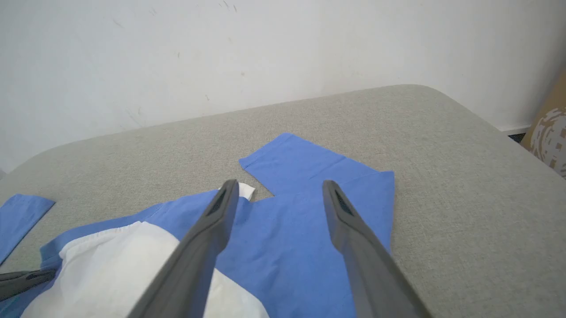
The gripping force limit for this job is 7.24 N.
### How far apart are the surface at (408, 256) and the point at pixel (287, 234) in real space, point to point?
0.117 metres

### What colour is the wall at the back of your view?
White or pale grey

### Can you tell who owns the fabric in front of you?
No, I can't tell who owns it from the picture.

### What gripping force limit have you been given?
7.24 N

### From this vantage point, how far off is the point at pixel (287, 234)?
0.230 metres

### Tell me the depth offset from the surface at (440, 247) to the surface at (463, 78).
0.415 metres

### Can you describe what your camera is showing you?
Blue and white fabric lies on a broad grey-brown surface against a pale wall, with two dark gripper fingers in the foreground.

